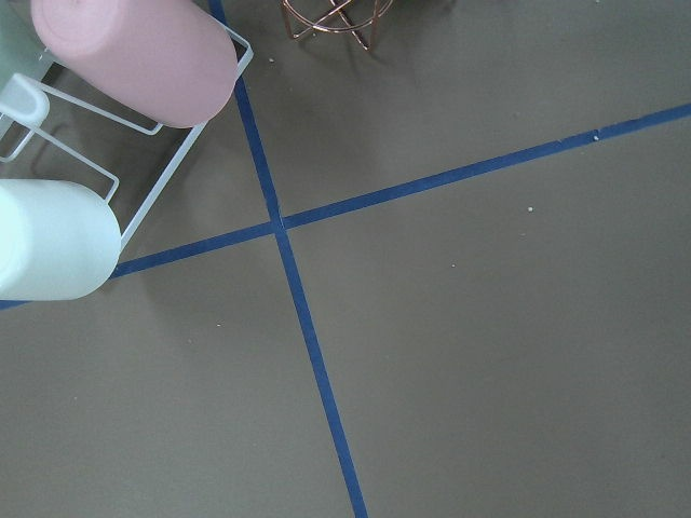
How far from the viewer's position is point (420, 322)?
1.314 ft

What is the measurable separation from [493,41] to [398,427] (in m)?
0.317

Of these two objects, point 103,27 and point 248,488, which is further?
point 248,488

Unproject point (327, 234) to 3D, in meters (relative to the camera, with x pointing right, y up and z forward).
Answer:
(-0.015, 0.022, 0.398)

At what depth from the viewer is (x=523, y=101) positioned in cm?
40.0

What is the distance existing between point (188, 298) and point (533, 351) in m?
0.278

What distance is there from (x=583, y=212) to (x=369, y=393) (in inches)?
8.82

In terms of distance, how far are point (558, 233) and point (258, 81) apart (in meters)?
0.267

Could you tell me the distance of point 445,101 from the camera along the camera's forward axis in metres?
0.399

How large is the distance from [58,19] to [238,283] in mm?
213

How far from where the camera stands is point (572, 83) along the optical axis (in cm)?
40.0

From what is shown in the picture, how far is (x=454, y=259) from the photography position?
400 mm

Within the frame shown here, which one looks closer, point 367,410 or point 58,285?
point 58,285

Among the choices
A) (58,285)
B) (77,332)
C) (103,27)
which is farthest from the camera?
(77,332)

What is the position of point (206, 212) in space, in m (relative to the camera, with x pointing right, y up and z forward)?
(-0.110, 0.039, 0.397)

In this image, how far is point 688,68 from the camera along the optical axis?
0.402 m

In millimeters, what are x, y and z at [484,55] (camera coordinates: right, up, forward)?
(110, 164, 399)

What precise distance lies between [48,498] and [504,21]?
20.68 inches

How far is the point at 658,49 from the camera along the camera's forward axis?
0.401 m

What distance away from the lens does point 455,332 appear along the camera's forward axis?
0.401m

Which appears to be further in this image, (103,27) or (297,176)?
(297,176)

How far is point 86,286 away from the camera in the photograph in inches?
12.01

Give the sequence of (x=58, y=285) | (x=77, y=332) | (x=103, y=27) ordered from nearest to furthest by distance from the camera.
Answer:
(x=103, y=27) → (x=58, y=285) → (x=77, y=332)
